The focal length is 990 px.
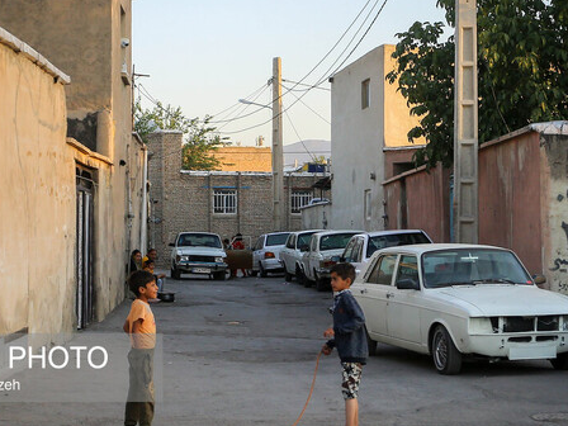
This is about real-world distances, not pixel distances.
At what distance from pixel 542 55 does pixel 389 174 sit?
14.6 meters

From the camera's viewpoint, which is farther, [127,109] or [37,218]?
[127,109]

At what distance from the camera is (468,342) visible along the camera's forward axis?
36.8ft

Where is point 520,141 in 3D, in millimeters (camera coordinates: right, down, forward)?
(4307, -1305, 18057)

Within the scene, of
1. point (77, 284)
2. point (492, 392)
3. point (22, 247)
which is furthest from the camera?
point (77, 284)

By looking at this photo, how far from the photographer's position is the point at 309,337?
54.5 ft

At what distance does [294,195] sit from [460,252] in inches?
1815

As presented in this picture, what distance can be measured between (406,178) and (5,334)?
68.2 ft

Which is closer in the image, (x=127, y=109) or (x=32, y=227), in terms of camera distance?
(x=32, y=227)

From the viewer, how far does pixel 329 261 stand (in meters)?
28.2

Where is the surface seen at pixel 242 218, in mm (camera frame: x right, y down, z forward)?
(-2375, 329, 57159)

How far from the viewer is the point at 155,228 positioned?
55.7 metres

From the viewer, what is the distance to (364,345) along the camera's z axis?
777 cm

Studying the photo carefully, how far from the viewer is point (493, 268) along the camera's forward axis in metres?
12.8

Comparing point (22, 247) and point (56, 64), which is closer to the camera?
point (22, 247)

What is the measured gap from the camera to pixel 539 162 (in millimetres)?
16948

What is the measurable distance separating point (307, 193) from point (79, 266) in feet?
139

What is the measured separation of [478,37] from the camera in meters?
20.8

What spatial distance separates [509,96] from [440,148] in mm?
2248

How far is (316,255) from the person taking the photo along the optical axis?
29296mm

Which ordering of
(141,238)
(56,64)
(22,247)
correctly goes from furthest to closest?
(141,238)
(56,64)
(22,247)

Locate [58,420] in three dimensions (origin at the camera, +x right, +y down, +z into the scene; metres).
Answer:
(-2.00, 1.84, 8.82)

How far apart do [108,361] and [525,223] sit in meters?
8.46
